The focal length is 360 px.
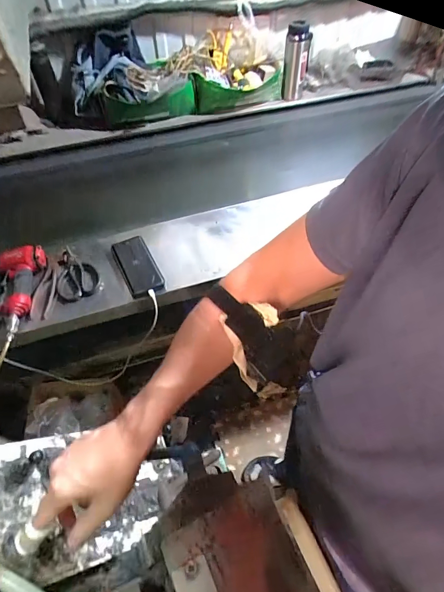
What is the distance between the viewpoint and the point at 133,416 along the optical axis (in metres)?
0.397

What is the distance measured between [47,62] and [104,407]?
111.0 centimetres

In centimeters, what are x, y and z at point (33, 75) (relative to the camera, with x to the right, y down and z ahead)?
(-57.2, -66.8, 109.6)

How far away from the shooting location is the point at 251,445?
1.403m

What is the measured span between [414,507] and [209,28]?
132.4 cm

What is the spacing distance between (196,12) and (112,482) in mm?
1266

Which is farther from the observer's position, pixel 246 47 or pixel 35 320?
pixel 246 47

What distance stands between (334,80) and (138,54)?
0.672 metres

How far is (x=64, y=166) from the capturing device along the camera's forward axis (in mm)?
1122

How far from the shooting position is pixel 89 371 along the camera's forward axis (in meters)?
1.413

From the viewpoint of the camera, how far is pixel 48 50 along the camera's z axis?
102.8cm

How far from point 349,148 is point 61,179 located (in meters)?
0.940

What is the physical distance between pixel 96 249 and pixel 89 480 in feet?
2.152

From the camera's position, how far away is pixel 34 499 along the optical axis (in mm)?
619

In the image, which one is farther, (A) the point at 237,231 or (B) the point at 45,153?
(B) the point at 45,153

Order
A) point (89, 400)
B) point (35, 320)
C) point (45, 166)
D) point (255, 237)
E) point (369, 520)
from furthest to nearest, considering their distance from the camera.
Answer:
point (89, 400), point (45, 166), point (255, 237), point (35, 320), point (369, 520)

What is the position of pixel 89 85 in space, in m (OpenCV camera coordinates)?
(-0.419, -0.665, 1.143)

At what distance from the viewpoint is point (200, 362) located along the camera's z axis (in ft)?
1.400

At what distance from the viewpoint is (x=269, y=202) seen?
98.6 centimetres

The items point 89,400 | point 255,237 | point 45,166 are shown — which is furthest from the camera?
point 89,400

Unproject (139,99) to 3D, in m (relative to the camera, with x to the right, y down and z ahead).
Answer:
(-0.258, -0.615, 1.136)

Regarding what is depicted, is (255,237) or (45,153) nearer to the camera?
(255,237)

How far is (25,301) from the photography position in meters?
0.802
